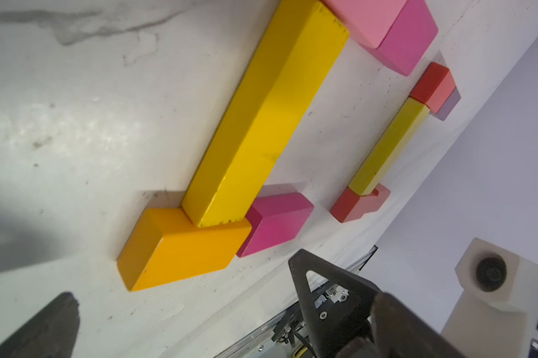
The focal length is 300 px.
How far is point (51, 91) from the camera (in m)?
0.073
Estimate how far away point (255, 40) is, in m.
0.105
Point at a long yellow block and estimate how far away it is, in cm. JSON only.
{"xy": [303, 39], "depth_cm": 9.8}
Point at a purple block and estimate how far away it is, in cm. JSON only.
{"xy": [277, 216], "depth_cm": 16.7}
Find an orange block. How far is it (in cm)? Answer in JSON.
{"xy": [172, 250], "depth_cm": 11.8}
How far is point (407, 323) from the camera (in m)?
0.079
